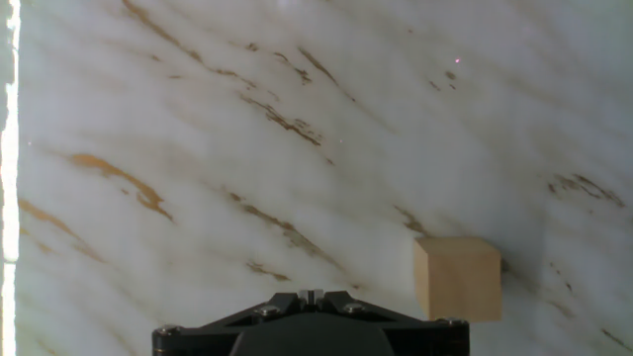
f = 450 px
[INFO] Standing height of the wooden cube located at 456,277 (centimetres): 5.9
